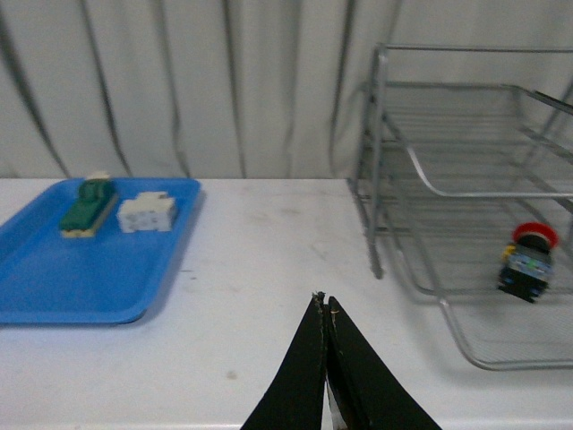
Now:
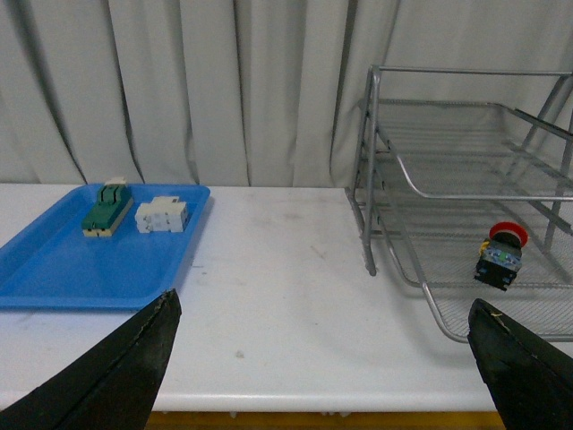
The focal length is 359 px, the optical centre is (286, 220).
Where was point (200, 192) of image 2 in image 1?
[191, 186]
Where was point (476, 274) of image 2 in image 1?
[501, 284]
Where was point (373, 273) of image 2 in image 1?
[379, 276]
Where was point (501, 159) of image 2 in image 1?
[519, 147]
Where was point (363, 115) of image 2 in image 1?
[366, 99]
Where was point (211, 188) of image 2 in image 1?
[202, 181]
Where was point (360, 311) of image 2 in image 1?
[366, 320]
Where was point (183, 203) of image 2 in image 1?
[171, 199]
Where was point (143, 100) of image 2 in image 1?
[125, 87]
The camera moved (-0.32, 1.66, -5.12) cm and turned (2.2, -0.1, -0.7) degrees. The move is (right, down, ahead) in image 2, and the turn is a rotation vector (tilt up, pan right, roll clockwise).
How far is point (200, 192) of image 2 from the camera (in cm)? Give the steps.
Same point in image 1: (191, 186)
Lens distortion: small
With the camera's turn undone = (191, 186) rotated by (-2.2, 0.1, 0.7) degrees = (192, 199)
Parallax in x = 192 − 200 = -8 px, too small to triangulate
Estimated depth ≈ 68.7 cm
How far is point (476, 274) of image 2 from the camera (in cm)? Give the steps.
Same point in image 1: (501, 284)
Lens distortion: small
With the camera's turn undone = (501, 284) rotated by (-2.2, 0.1, 0.7) degrees = (503, 301)
Parallax in x = 503 − 476 = 27 px
Pixels from centre = 503 − 286 = 217 px
Depth = (focal length × move right − pixels from centre × move ahead) / parallax = (359 × (-0.32) − 217 × (-5.12)) / 27 = (-114.88 − (-1111.04)) / 27 = 996.16 / 27 = 36.9 cm
